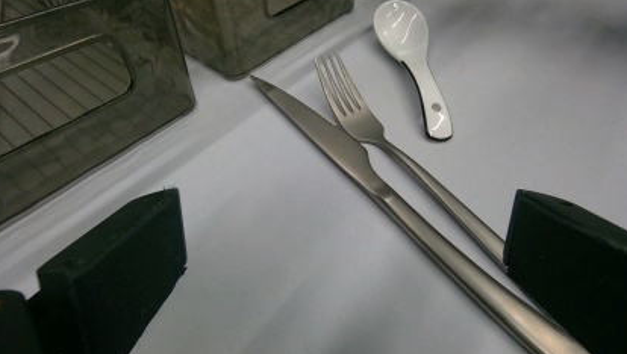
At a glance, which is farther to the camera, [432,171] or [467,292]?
[432,171]

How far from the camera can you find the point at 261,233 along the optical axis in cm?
15.7

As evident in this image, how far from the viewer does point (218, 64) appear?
22.2cm

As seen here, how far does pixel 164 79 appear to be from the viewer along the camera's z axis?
0.179 m

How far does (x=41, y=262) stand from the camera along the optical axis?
0.144 meters

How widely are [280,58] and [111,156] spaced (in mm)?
135

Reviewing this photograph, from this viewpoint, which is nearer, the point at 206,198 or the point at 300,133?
the point at 206,198

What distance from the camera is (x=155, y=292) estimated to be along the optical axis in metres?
0.077

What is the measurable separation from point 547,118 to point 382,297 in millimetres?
173

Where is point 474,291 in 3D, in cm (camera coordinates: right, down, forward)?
(6.9, 4.9, 13.9)

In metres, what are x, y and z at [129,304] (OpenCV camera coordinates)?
(-0.039, 0.027, 0.068)

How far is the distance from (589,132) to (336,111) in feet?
0.538

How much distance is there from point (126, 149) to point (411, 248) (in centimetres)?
16.1

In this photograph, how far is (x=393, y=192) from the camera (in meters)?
0.169

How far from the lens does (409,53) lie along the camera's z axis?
0.784ft

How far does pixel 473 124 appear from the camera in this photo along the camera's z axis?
0.689 ft

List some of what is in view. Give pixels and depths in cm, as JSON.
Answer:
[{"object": "spoon", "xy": [418, 59], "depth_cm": 23.2}]

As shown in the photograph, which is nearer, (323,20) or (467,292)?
(467,292)
